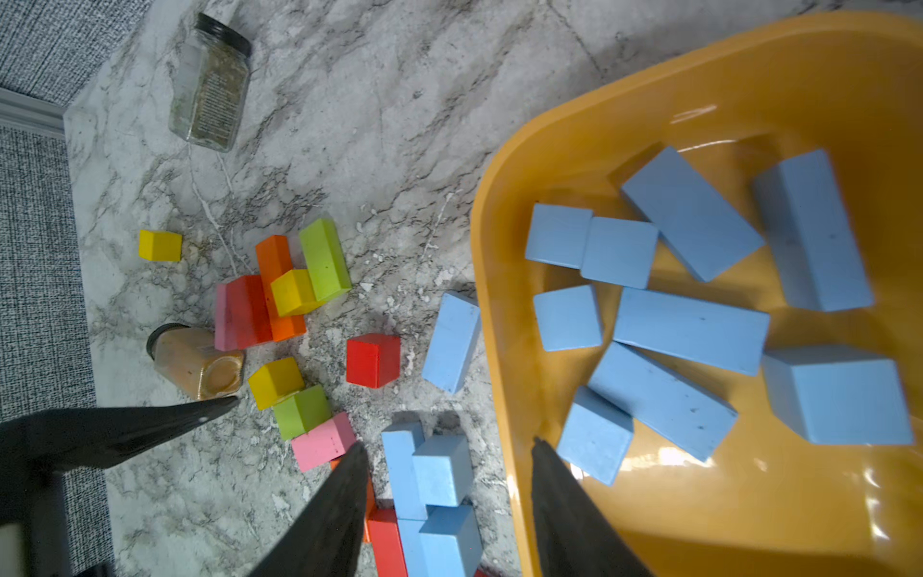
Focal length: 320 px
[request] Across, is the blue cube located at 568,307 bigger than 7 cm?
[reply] no
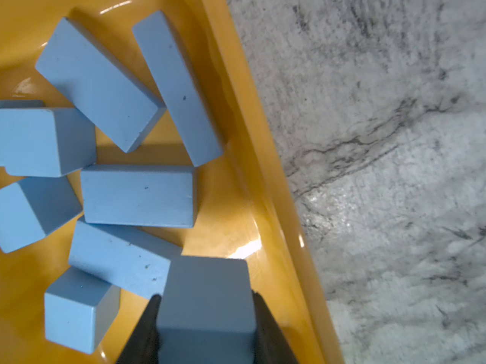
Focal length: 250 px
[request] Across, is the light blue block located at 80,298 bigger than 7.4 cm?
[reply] no
